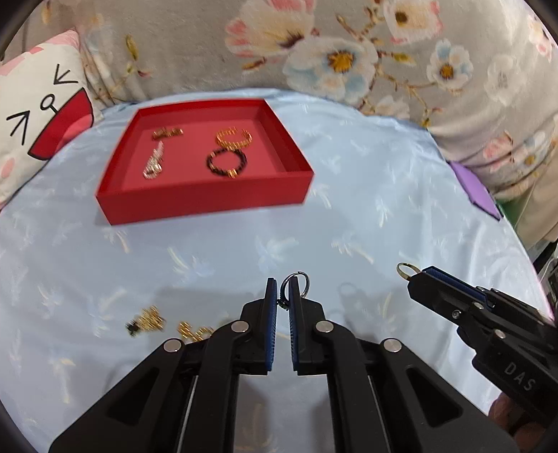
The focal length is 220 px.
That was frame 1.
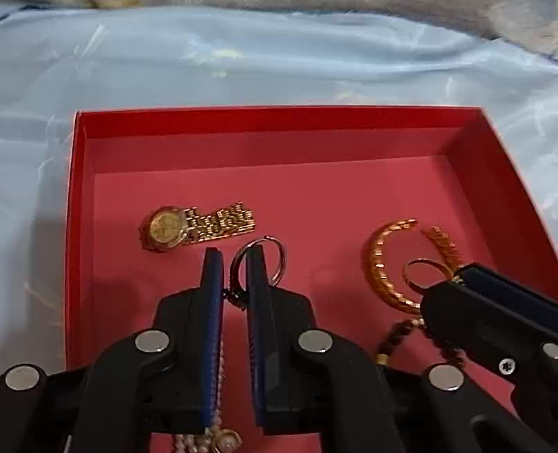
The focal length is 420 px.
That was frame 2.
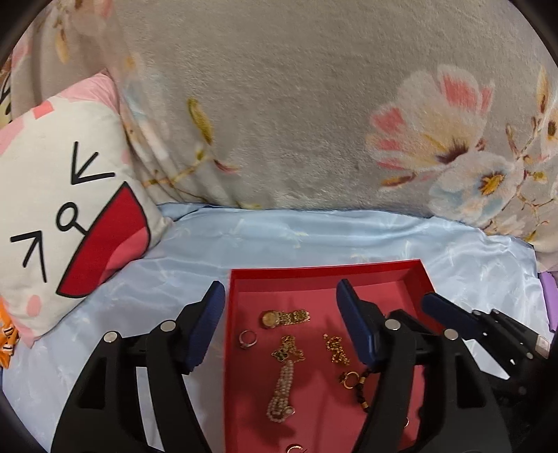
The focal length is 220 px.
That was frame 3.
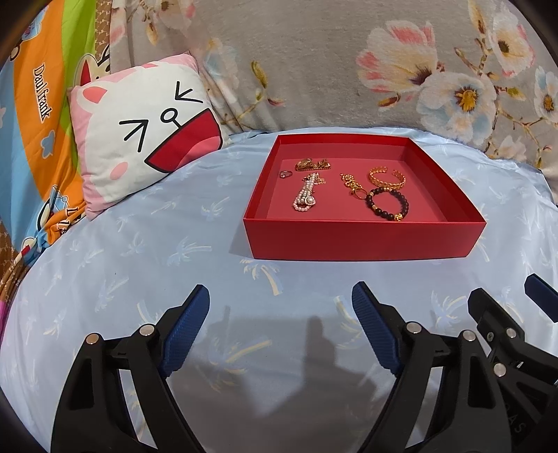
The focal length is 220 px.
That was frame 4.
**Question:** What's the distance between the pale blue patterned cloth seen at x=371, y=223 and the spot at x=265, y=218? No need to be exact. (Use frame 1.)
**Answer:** 141 millimeters

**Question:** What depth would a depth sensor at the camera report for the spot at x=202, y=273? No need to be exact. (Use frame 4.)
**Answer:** 194 millimeters

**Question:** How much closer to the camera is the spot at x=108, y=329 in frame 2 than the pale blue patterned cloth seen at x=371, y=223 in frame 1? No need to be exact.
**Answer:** 94 millimeters

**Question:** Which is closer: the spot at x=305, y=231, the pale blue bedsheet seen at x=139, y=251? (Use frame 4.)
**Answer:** The spot at x=305, y=231

